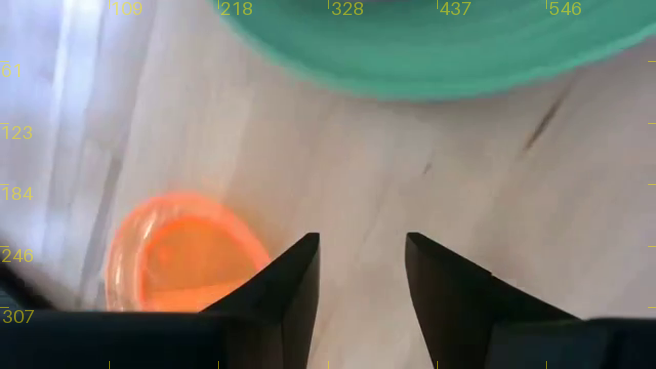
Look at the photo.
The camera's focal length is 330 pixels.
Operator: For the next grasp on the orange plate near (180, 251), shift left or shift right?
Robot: Left.
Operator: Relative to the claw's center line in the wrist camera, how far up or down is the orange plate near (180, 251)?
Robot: 0.069 meters down.
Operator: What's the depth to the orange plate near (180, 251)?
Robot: 0.237 meters.
